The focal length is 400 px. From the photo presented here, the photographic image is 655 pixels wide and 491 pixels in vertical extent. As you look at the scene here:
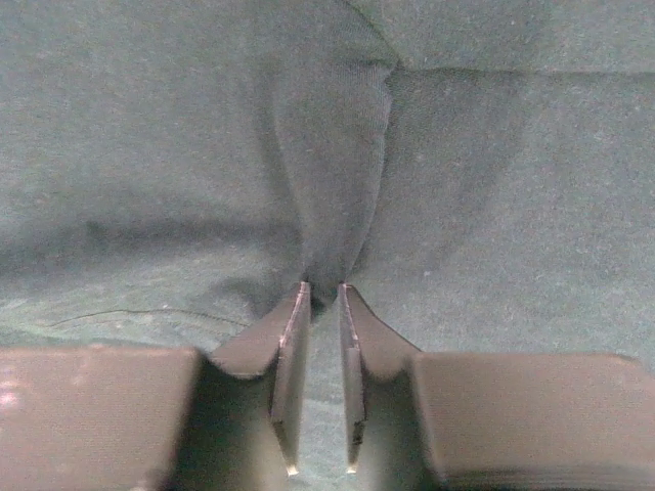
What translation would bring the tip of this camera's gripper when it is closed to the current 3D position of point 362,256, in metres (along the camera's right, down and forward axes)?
(0.016, -0.014, 0.002)

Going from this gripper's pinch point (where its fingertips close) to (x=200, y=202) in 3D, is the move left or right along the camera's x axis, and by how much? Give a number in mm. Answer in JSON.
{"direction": "left", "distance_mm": 45}

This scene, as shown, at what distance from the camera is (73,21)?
0.398ft

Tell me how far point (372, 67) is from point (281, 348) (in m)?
0.083

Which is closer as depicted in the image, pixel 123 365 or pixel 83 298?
pixel 123 365

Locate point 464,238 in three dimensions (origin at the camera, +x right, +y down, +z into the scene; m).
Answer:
(0.048, -0.002, 0.143)

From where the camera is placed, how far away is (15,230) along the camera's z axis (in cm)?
16.6

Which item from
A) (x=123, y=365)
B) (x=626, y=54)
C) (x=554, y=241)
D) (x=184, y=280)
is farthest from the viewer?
(x=184, y=280)

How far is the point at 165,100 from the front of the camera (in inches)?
5.15

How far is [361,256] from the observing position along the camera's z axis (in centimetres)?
15.2

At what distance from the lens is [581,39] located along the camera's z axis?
0.107m

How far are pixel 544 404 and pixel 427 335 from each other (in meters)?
0.139

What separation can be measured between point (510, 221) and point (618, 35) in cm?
5.9

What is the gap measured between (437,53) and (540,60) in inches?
1.15

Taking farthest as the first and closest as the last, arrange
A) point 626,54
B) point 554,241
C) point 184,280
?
point 184,280 > point 554,241 > point 626,54

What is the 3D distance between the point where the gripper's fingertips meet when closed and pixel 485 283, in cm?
6.2

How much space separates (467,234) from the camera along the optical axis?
142mm

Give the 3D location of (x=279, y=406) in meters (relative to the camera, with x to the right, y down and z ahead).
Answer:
(-0.008, 0.028, 0.068)

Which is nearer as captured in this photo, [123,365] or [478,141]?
[123,365]

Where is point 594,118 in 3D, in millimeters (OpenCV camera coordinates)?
(78, -38, 117)

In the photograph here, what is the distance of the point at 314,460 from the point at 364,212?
157 mm

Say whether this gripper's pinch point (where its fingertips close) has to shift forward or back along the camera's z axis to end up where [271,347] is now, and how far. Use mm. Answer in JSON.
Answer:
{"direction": "back", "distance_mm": 64}

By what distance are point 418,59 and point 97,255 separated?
0.466ft

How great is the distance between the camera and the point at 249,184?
144 millimetres

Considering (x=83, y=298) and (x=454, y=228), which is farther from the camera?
(x=83, y=298)

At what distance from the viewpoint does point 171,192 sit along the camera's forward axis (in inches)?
5.82

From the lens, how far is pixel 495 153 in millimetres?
126
